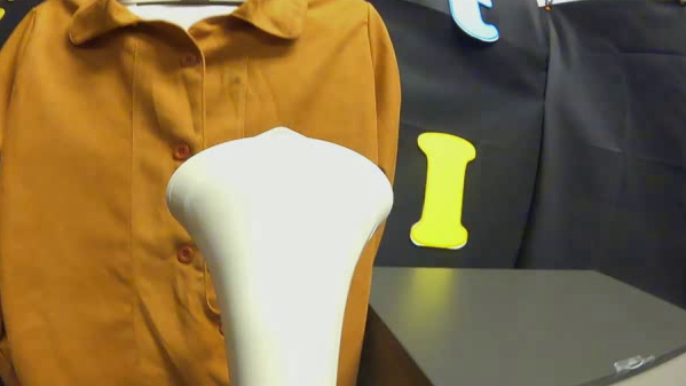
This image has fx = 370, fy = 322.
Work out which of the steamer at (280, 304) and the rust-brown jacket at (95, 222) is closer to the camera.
the steamer
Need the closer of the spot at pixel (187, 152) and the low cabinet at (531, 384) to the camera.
the low cabinet at (531, 384)
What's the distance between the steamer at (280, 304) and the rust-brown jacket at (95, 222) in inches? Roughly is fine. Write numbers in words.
ten inches
